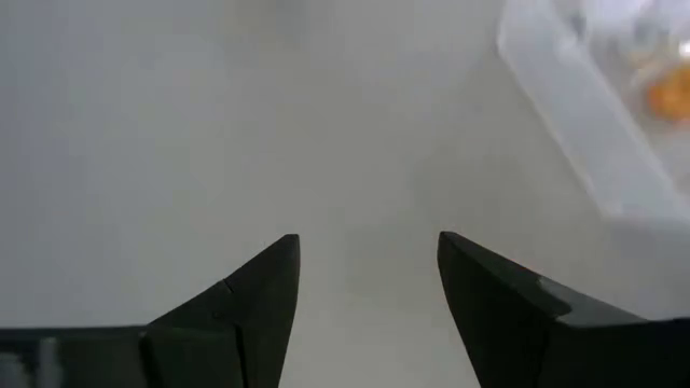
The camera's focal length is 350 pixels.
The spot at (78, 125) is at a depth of 33.5 cm.
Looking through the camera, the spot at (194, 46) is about 32.6 cm away.
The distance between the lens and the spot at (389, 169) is 27.7 cm.
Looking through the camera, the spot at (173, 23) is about 33.4 cm away.
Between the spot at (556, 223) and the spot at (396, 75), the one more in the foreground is the spot at (556, 223).
